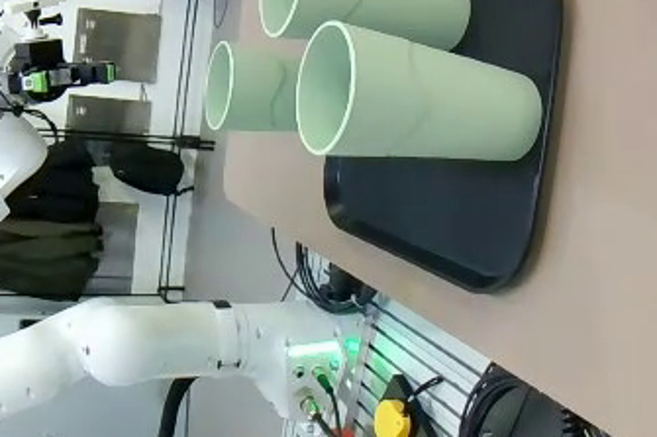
Rotating the image by a full turn, which half holds the tray at 477,226, left or right?
a. left b. right
b
Panning which way, left or right, would bring the tray at 477,226 through the centre of the view before it exits?
a. left b. right
b
